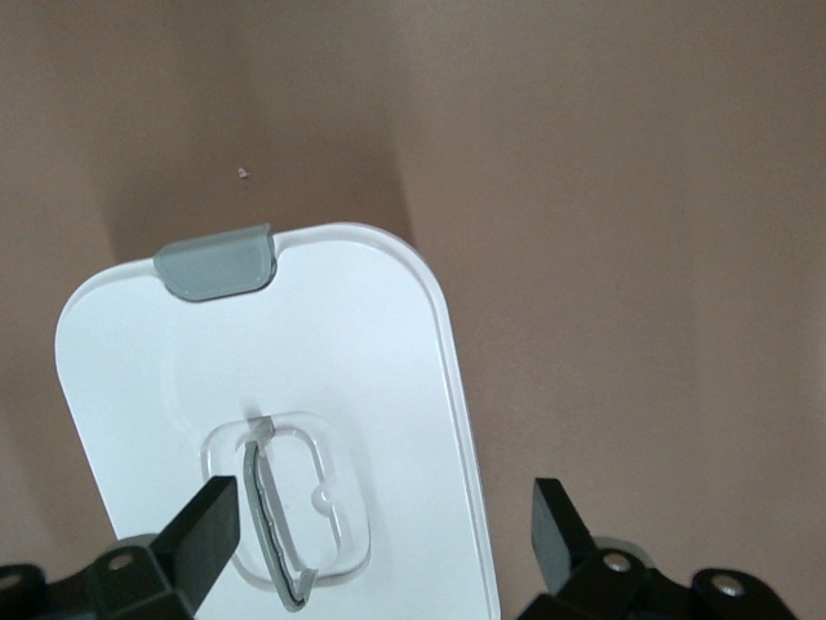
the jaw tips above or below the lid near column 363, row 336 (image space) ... below
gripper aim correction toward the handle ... 76 mm left, then 75 mm down
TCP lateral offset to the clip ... 97 mm left
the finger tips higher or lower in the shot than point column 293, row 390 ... lower
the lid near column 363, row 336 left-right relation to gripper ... left
